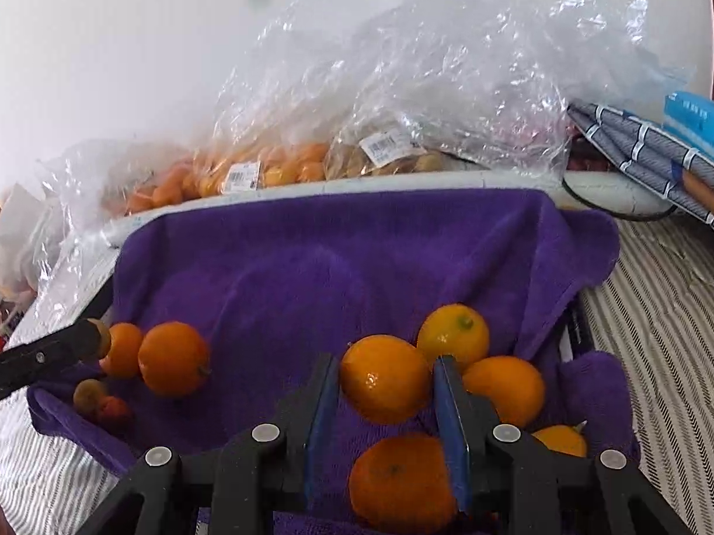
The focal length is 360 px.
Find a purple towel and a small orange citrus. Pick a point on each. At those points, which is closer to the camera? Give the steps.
Purple towel: at (279, 283), depth ≈ 23.8 cm
Small orange citrus: at (383, 372), depth ≈ 11.5 cm
Comparison: 11.5 < 23.8
Closer: small orange citrus
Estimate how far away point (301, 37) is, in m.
0.33
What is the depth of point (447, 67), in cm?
28.8
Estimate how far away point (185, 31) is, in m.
0.33
